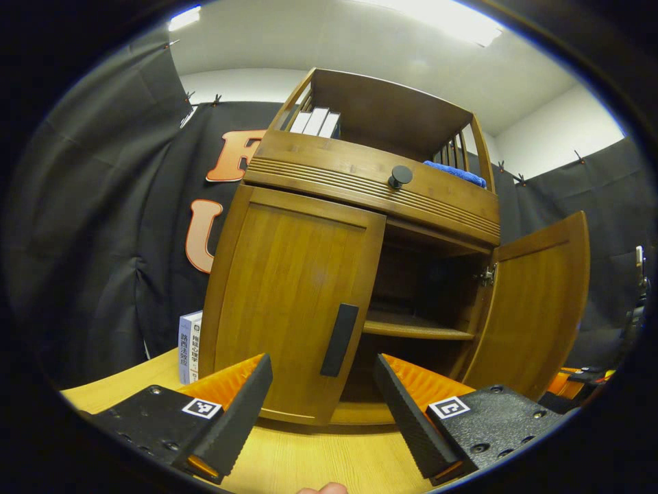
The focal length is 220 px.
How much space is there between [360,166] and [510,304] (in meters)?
0.401

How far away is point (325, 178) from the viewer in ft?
1.183

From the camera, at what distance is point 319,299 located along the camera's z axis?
339 mm

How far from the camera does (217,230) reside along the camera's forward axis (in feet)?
2.435

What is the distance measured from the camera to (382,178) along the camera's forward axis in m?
0.369

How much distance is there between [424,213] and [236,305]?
0.368 meters

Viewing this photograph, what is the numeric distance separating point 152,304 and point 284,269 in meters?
0.774

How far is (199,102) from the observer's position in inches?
30.46

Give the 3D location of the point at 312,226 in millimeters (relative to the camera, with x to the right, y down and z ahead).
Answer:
(-26, -38, 348)

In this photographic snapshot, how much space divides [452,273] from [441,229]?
20.9 centimetres

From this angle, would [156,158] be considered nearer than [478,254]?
No

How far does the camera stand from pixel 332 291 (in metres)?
0.341

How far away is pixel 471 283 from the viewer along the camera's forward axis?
410 millimetres

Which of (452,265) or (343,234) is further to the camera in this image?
(452,265)

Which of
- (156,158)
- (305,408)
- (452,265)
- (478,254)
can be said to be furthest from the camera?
(156,158)

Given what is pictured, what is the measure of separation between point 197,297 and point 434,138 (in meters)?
1.159

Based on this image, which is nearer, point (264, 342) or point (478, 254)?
point (264, 342)

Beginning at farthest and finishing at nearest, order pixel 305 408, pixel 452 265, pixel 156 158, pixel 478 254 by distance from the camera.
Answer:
pixel 156 158 → pixel 452 265 → pixel 478 254 → pixel 305 408

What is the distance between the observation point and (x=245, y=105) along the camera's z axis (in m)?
0.799

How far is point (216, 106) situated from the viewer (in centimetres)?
77.8

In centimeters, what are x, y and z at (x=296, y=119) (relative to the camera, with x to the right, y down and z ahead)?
(-8.5, -38.7, 48.9)

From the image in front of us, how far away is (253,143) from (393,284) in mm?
815

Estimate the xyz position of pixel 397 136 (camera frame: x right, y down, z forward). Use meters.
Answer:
(0.270, -0.489, 0.730)
